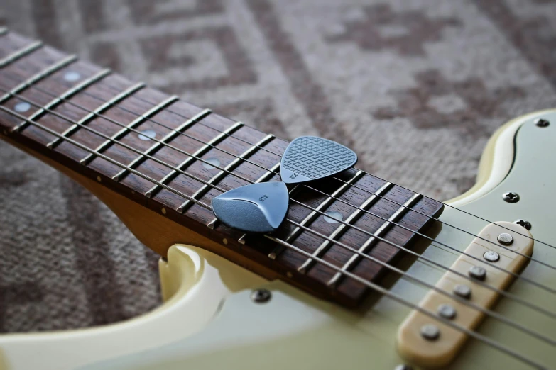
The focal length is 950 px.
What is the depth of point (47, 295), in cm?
42.9
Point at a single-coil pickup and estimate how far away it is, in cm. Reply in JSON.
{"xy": [464, 288], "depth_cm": 32.3}
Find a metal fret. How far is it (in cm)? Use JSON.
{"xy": [162, 143], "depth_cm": 37.8}
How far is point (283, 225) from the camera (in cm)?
34.2
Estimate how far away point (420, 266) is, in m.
0.335
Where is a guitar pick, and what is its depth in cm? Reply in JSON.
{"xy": [314, 159], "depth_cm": 36.2}
